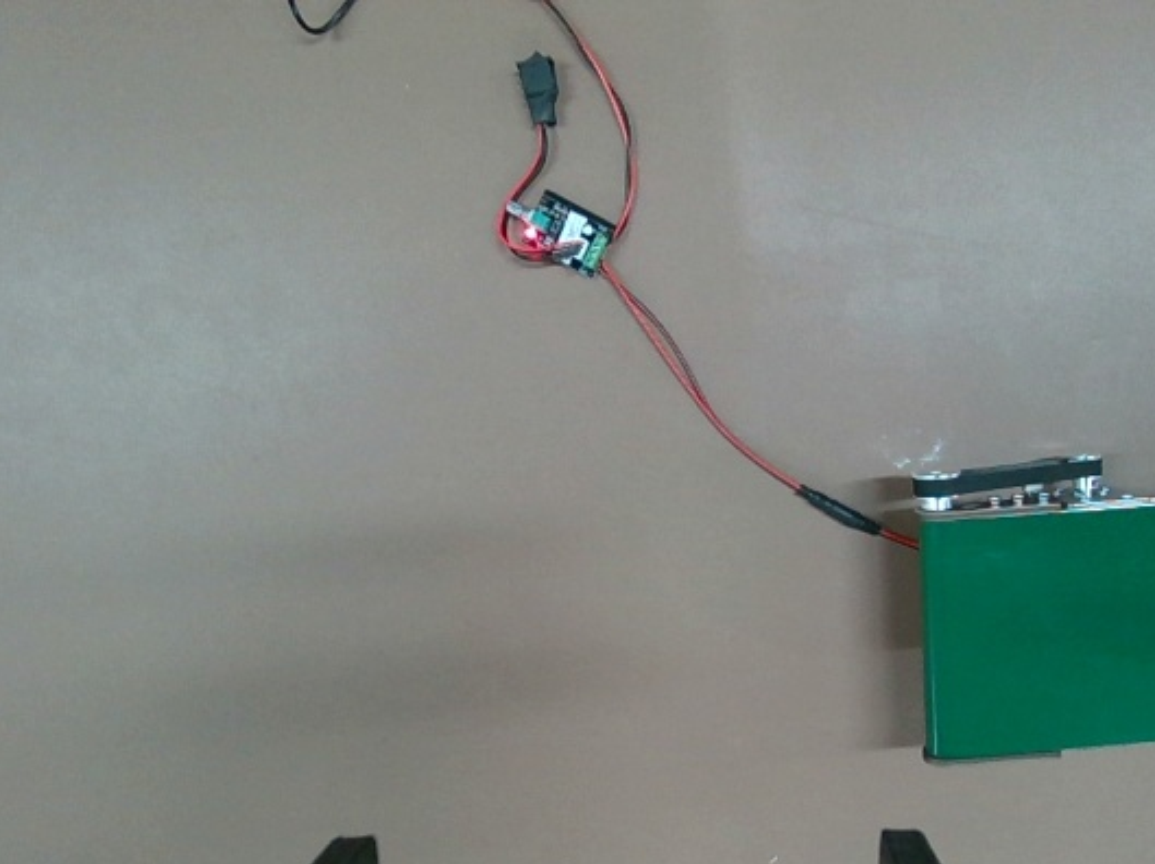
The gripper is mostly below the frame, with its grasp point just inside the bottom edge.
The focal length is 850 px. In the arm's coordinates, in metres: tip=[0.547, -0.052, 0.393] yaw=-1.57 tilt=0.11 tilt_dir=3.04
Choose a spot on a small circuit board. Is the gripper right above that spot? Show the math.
Small circuit board: pixel (562, 219)
Where the gripper would land: (679, 508)
Offset right in the image ≈ -0.068 m
Offset up in the image ≈ 0.181 m
Image right, in the arm's axes = (cos(yaw), sin(yaw)) = (cos(-1.57), sin(-1.57)) = (0.001, -1.000)
Image up, in the arm's axes = (-sin(yaw), cos(yaw)) = (1.000, 0.001)
Move = offset right × image right + offset up × image up = -0.068 × (0.001, -1.000) + 0.181 × (1.000, 0.001) = (0.181, 0.068) m
New position = tip + move = (0.547, -0.052) + (0.181, 0.068) = (0.728, 0.016) m
Distance to move = √(0.181² + 0.068²) = 0.193 m
Lined up (within 0.02 m)? 0.193 ≥ 0.02, so no
